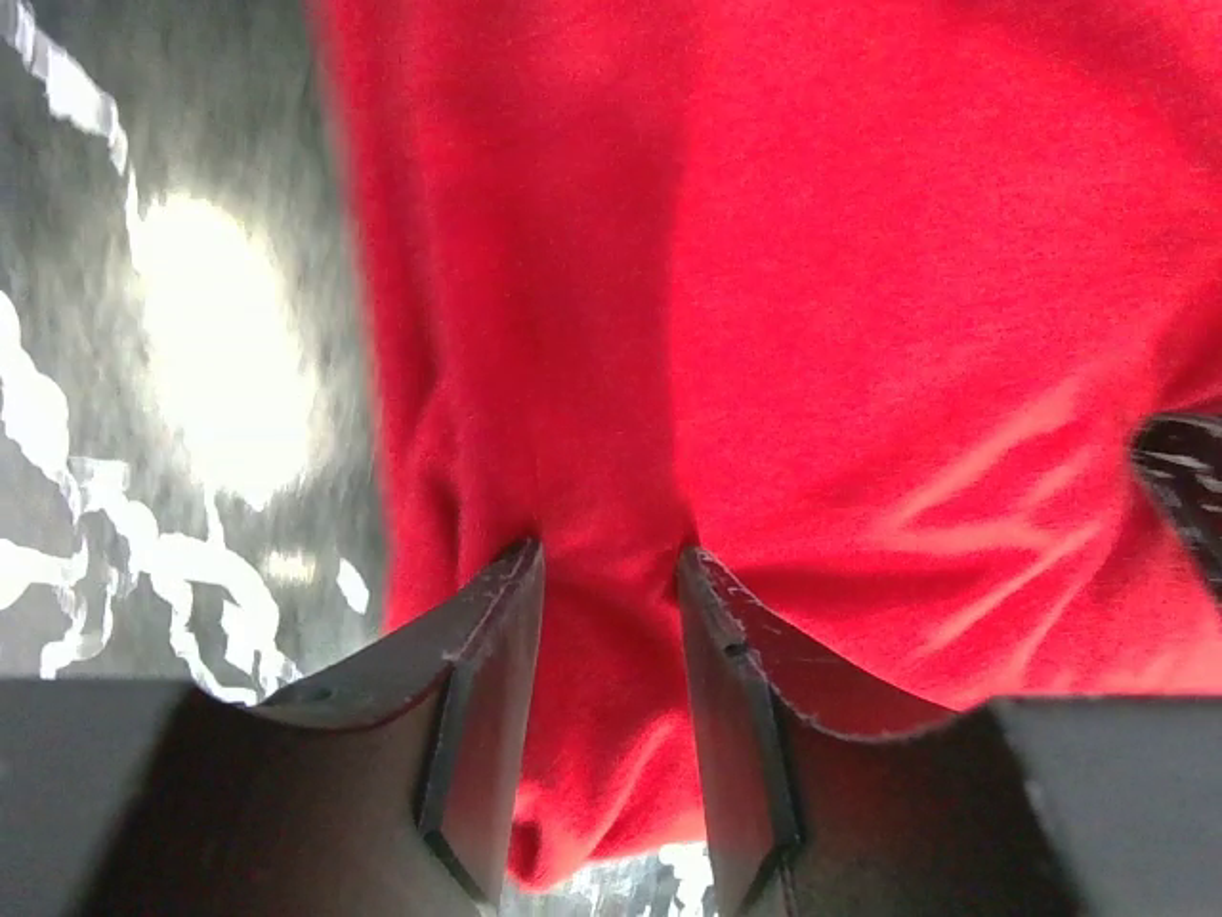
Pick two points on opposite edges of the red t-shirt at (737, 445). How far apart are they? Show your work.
True span ≈ 15.5 cm
Edges: (377, 445), (1131, 445)
Span in the image = 1131 - 377 = 754 px
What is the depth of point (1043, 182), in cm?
13.0
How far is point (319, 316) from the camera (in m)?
0.124
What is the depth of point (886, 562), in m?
0.154
